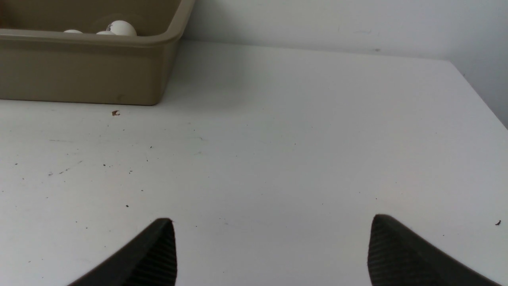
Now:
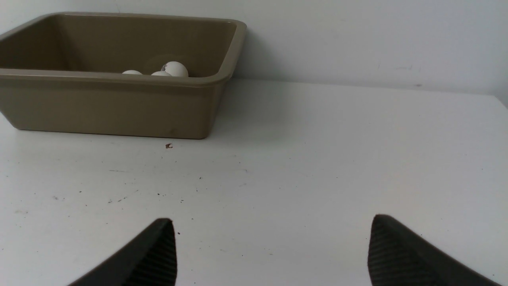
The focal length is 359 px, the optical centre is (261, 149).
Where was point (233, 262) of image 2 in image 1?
[188, 233]
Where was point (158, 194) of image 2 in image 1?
[104, 164]
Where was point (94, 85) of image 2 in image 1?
[25, 44]
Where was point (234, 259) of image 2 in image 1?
[189, 231]
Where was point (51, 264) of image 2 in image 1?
out of view
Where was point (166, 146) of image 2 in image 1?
[113, 113]
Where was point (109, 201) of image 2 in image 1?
[49, 174]
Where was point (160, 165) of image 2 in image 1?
[106, 134]
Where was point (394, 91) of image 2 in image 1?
[351, 56]
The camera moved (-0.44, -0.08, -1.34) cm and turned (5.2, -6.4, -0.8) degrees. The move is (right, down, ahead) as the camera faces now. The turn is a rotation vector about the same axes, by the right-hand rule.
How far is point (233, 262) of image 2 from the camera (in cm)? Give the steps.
Match in image 1: (188, 233)
Lens distortion: small
Without the rotation = (188, 233) rotated by (-5.2, 6.4, 0.8) degrees = (226, 266)
Disparity in x = 226 - 233 = -7 px, too small to triangulate
Depth: about 29.6 cm
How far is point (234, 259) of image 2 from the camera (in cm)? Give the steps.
Match in image 1: (189, 231)
Lens distortion: small
Without the rotation = (189, 231) rotated by (-5.2, 6.4, 0.8) degrees = (227, 264)
Disparity in x = 227 - 234 = -7 px, too small to triangulate
Depth: about 29.9 cm
